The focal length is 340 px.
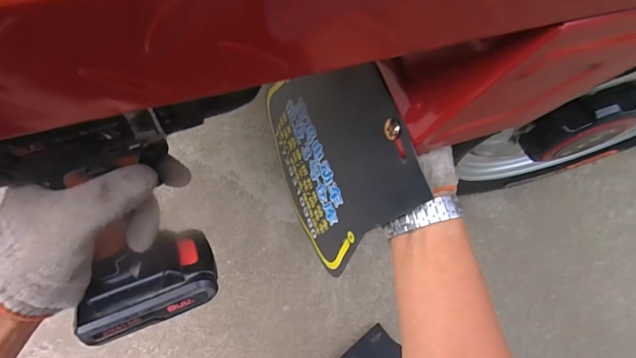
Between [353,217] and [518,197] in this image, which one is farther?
[518,197]

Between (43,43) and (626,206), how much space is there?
878 millimetres

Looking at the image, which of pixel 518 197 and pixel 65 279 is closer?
pixel 65 279

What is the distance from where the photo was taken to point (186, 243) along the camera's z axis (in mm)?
307

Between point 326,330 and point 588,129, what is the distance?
1.558 ft

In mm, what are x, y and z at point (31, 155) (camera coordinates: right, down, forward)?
(-159, -13, 189)

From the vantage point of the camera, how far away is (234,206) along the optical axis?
2.163ft

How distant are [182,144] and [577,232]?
78.4 centimetres

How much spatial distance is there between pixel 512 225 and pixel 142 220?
2.074 feet

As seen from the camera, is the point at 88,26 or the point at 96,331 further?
the point at 96,331

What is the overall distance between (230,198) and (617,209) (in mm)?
746

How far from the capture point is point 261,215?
25.69 inches

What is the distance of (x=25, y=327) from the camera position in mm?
231

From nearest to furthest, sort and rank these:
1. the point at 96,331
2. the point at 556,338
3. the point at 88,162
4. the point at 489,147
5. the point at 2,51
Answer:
the point at 2,51 → the point at 88,162 → the point at 96,331 → the point at 489,147 → the point at 556,338

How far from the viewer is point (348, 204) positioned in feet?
1.006

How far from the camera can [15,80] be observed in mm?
101

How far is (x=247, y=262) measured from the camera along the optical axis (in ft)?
2.032

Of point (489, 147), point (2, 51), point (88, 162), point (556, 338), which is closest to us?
point (2, 51)

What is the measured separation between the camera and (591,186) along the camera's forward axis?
66.5 cm

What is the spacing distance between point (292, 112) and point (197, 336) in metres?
0.439

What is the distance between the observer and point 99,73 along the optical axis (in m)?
0.108

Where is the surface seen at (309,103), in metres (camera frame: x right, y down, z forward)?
(-0.008, -0.072, 0.327)

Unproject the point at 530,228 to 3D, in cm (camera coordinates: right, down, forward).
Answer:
(39.8, 9.3, 63.5)
